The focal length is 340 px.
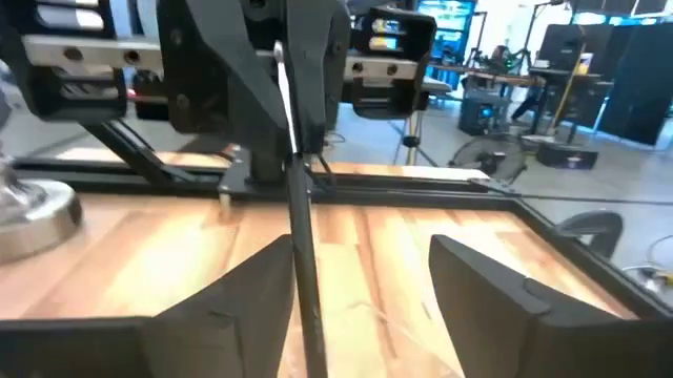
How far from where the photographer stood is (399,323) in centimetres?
28.2

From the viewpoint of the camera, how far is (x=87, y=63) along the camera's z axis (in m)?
0.135

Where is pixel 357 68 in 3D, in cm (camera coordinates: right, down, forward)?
(1.2, -6.4, 17.7)

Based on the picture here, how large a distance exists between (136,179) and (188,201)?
0.271 feet

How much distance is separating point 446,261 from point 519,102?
4.880 metres

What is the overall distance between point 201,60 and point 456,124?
5151mm

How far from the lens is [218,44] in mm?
118

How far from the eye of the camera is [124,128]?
0.450m

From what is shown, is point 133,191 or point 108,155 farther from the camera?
point 108,155

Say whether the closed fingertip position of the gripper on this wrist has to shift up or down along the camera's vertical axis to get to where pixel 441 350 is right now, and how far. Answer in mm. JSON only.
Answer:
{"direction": "down", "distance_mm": 104}

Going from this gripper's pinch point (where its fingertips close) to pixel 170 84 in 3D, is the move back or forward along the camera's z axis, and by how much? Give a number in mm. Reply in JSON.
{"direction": "forward", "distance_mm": 26}

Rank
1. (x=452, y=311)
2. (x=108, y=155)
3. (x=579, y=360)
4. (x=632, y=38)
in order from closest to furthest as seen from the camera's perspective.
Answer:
1. (x=579, y=360)
2. (x=452, y=311)
3. (x=108, y=155)
4. (x=632, y=38)

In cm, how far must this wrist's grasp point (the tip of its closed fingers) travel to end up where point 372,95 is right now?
11.9

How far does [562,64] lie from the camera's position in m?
3.747

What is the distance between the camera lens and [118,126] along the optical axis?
44.0cm

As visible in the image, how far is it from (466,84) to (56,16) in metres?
5.081

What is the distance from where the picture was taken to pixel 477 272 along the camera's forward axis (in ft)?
0.256

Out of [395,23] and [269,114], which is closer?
[269,114]

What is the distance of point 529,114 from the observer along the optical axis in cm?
416.6

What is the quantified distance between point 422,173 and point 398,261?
29.6cm

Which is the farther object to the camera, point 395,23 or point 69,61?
point 395,23

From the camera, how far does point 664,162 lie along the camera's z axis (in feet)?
13.408

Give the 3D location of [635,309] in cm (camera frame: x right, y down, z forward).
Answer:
(28.4, 11.1, 31.8)

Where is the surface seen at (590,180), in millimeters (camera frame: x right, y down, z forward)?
(2522, -110, 3311)

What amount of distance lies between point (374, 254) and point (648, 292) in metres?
0.261

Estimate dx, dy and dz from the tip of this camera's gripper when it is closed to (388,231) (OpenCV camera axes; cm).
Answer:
(5.7, 3.1, 31.2)

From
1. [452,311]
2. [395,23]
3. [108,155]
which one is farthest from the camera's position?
[108,155]
